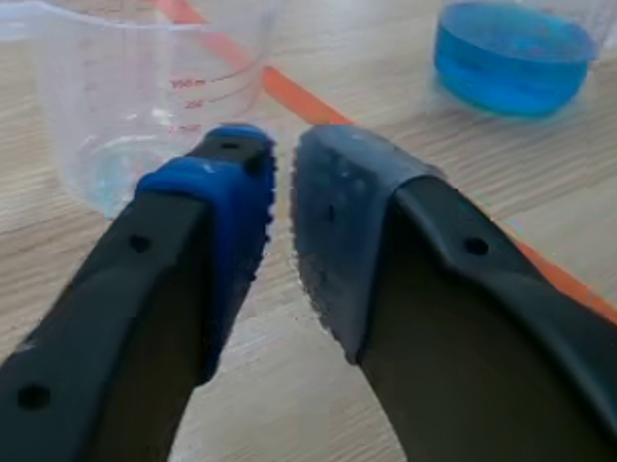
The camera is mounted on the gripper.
Determine whether pixel column 390, row 91 is positioned farther from the camera than pixel column 435, row 211. Answer yes or no. Answer: yes
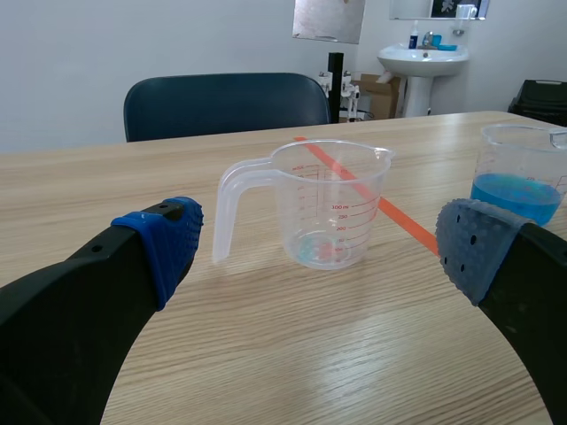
Determine whether pixel column 283, row 62 is positioned farther from the camera than pixel column 250, row 296. Answer yes or no. Answer: yes
